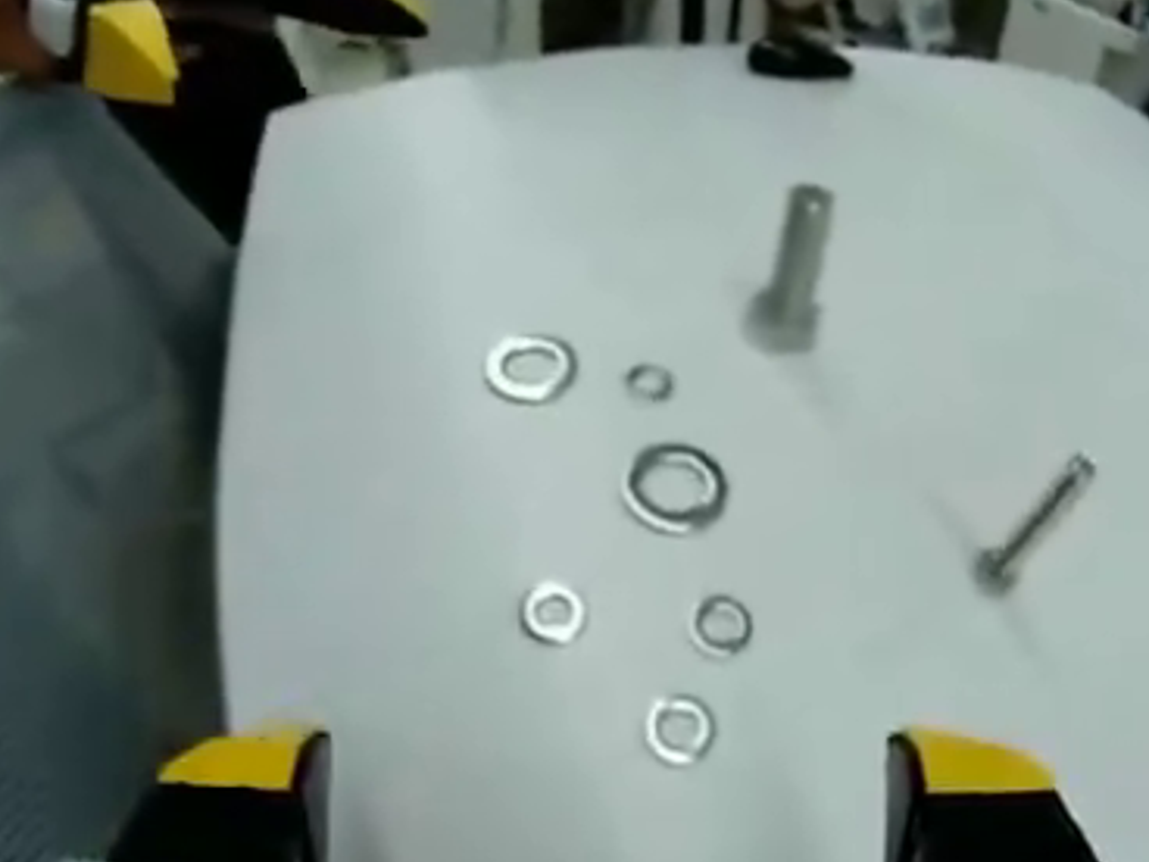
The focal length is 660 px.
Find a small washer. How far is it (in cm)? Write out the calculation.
Pixel: (516, 351)
Edge pixels: (485, 370), (576, 370)
Size in pixels = 576 − 485 = 91 px
Actual size ≈ 3.5 cm
Distance from the camera = focal length × actual size / size in pixels = 660 × 3.5 / 91 = 25.4 cm
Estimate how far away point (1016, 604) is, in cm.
18.1
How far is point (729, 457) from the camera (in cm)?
22.4
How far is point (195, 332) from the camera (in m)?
0.29
